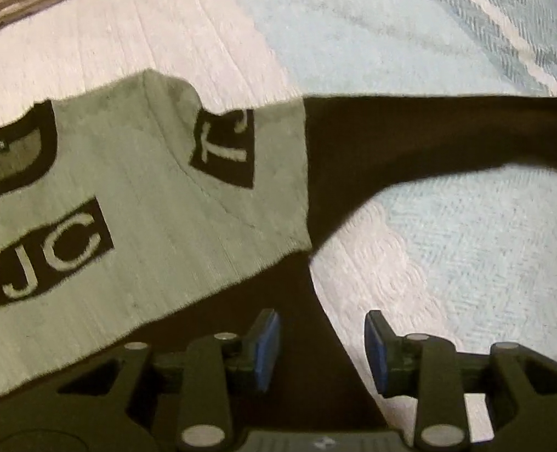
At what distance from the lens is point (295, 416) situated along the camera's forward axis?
20.5 centimetres

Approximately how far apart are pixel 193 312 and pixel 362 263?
0.368 ft

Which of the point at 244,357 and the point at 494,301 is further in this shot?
the point at 494,301

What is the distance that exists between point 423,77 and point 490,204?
0.138 metres

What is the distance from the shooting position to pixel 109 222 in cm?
27.9

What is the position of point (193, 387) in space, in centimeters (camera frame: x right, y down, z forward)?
(-1.9, 3.4, 8.2)

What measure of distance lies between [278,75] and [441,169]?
0.527 feet

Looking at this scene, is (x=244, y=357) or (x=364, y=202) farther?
(x=364, y=202)

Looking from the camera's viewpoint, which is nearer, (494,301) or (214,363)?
(214,363)

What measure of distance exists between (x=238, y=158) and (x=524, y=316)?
233mm

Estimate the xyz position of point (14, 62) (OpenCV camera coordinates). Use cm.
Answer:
(-31.4, -18.9, 37.6)

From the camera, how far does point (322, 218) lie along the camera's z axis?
0.274 metres

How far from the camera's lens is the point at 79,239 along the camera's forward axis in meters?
0.273

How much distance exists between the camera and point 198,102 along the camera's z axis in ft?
1.060

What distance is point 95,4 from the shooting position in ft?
1.347

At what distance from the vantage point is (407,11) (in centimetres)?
38.2

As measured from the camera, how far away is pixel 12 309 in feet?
0.828

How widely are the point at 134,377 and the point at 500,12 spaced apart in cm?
51.4

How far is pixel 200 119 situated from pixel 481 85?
0.255 m

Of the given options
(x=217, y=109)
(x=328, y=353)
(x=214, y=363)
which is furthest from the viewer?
(x=217, y=109)

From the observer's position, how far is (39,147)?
12.23 inches

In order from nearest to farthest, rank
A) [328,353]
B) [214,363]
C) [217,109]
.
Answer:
1. [214,363]
2. [328,353]
3. [217,109]

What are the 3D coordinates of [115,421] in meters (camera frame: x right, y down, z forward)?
(-0.032, 0.036, 0.066)
